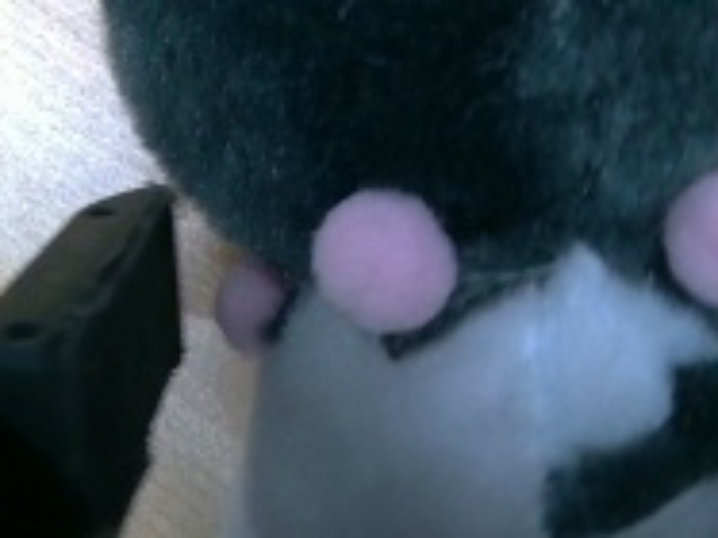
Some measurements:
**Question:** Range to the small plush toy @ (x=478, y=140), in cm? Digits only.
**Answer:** 5.6

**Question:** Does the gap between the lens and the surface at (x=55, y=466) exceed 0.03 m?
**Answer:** Yes.

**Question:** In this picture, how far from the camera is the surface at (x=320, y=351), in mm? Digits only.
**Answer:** 63

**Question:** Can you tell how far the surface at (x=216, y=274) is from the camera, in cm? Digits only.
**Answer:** 10.4

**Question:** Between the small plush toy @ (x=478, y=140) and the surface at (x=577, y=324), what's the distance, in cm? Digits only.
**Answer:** 1.4

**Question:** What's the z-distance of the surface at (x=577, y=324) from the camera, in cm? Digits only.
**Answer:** 5.7

